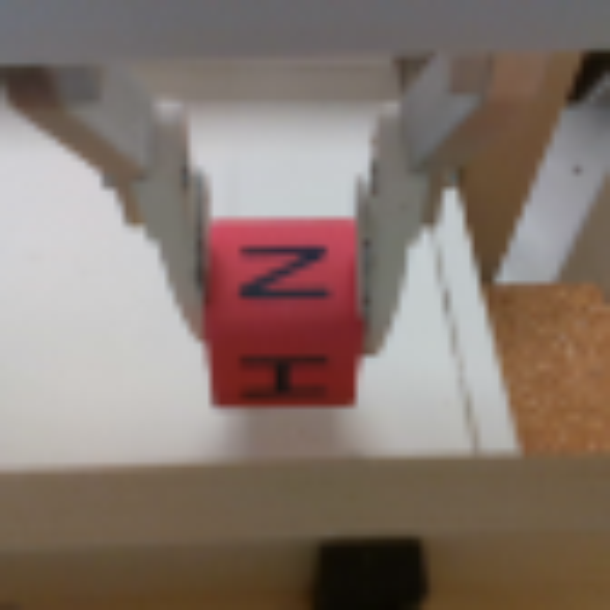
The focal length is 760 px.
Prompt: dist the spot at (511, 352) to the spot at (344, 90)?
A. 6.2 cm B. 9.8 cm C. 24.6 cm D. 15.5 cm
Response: D

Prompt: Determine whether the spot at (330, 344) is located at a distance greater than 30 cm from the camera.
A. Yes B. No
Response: B

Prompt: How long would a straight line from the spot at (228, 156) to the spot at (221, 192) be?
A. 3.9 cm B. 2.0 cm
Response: B

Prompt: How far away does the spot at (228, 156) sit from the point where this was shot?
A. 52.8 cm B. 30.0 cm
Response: B

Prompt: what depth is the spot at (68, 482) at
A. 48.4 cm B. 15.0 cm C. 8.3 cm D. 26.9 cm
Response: B

